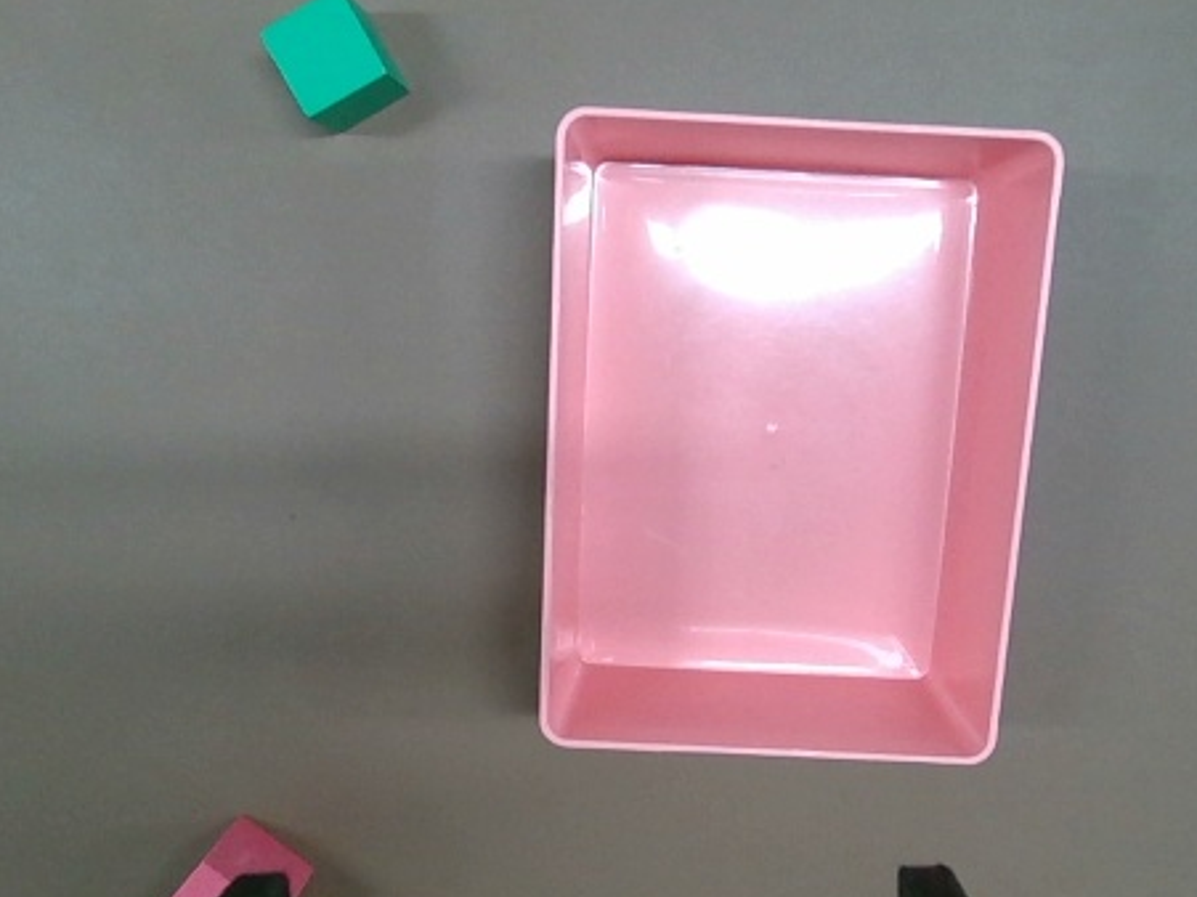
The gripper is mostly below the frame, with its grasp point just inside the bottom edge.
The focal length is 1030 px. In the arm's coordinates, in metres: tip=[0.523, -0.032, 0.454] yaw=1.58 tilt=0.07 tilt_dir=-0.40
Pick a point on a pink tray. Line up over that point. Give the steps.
Pink tray: pixel (1017, 399)
Spot straight below the gripper: (659, 469)
Error right in the picture ≈ 0.184 m
Error up in the picture ≈ 0.047 m
Picture right, in the arm's axes = (cos(yaw), sin(yaw)) = (cos(1.58), sin(1.58)) = (-0.009, 1.000)
Picture up, in the arm's axes = (-sin(yaw), cos(yaw)) = (-1.000, -0.009)
Move = error right × picture right + error up × picture up = 0.184 × (-0.009, 1.000) + 0.047 × (-1.000, -0.009) = (-0.049, 0.184) m
Goal = tip + move = (0.523, -0.032) + (-0.049, 0.184) = (0.474, 0.152) m
Length of the move = √((-0.049)² + 0.184²) = 0.190 m
Lined up already (within 0.02 m)? 0.190 ≥ 0.02, so no
